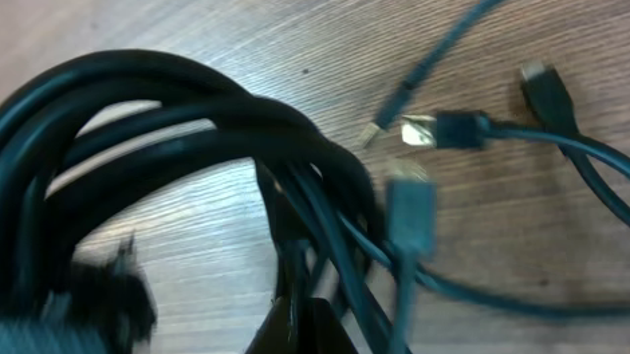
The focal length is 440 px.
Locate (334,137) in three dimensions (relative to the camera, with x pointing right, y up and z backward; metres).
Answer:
(0.011, 0.022, -0.240)

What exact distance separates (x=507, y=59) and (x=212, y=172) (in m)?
0.182

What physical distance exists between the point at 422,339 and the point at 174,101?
0.585ft

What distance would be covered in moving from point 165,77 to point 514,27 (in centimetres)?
16.9

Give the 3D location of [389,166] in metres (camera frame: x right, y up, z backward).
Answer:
(0.038, 0.005, -0.225)

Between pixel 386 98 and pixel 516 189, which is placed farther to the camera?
pixel 386 98

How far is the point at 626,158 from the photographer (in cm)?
17.4

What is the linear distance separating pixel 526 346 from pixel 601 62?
0.417 feet

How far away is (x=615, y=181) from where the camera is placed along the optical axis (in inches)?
7.13

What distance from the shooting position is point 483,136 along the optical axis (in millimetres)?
199

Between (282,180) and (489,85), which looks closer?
(282,180)

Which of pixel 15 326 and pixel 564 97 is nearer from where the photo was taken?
pixel 15 326

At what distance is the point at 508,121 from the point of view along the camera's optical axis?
7.84 inches

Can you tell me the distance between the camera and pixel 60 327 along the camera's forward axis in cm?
7.0

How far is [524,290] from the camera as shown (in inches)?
7.77

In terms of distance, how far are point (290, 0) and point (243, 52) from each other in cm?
4.3

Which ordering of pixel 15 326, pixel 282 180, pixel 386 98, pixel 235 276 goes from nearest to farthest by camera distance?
pixel 15 326 → pixel 282 180 → pixel 386 98 → pixel 235 276

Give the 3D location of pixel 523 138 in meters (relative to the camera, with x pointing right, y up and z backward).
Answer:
(0.093, 0.017, -0.196)

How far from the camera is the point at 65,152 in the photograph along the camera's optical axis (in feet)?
0.276

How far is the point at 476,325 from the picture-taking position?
20.7 cm

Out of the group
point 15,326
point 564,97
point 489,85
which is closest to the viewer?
point 15,326

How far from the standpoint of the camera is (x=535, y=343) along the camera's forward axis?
0.196 meters

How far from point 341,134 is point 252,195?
0.068 meters
